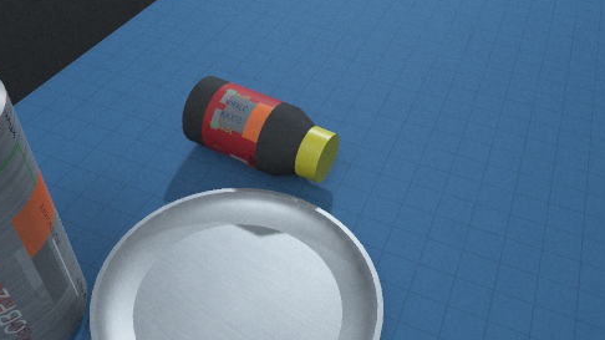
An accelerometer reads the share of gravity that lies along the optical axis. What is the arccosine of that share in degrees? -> 47
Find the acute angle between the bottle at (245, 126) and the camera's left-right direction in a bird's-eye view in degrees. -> 29
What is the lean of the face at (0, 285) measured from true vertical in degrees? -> 0
